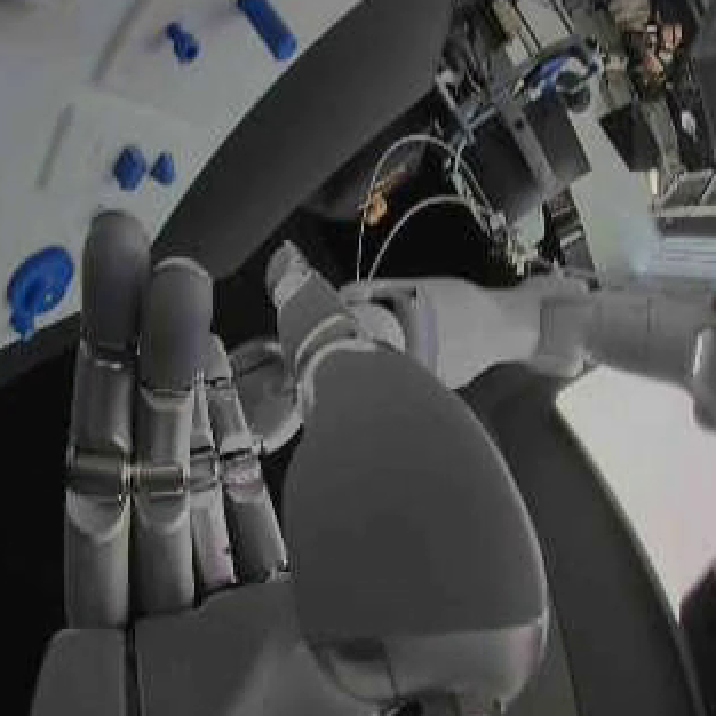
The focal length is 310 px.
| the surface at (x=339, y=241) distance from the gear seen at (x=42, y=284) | 313.5cm |
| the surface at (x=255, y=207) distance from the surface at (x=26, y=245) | 40.8cm |
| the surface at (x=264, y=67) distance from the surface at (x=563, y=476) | 243.2cm |
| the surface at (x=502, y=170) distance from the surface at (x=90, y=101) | 135.1cm |
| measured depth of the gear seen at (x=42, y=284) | 15.5cm |
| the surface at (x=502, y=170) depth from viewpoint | 113.2cm |
